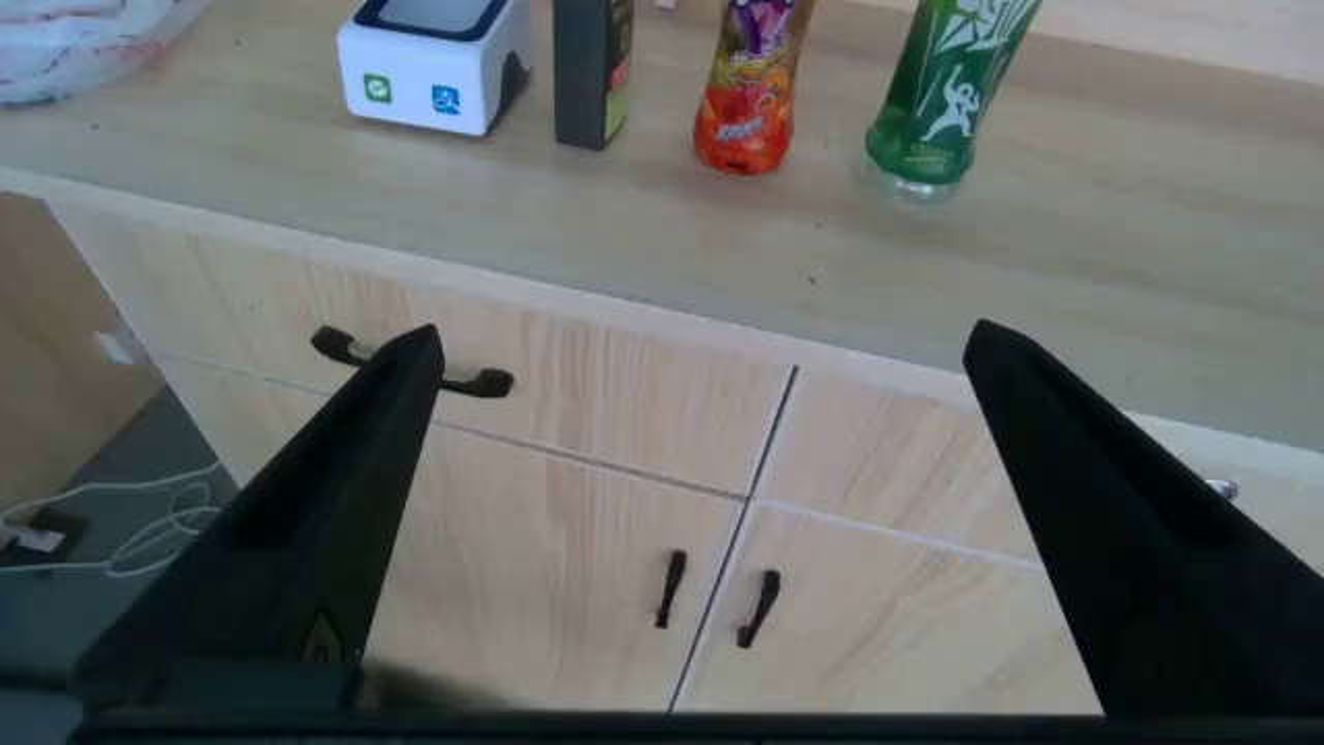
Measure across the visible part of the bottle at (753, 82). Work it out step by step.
True size ≈ 5.2 cm
Opposite edges: (710, 75), (793, 90)
Size in pixels = √((793 - 710)² + (90 - 75)²) = 84 px
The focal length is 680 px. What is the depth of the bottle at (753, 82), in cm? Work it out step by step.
Depth = focal length · true size / size in pixels = 680 · 5.2 / 84 = 42.1 cm
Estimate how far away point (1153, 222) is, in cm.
47.1
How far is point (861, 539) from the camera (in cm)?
50.6
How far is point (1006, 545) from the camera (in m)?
0.486
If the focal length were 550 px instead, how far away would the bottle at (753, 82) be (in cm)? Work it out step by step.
Depth = focal length · true size / size in pixels = 550 · 5.2 / 84 = 34.0 cm
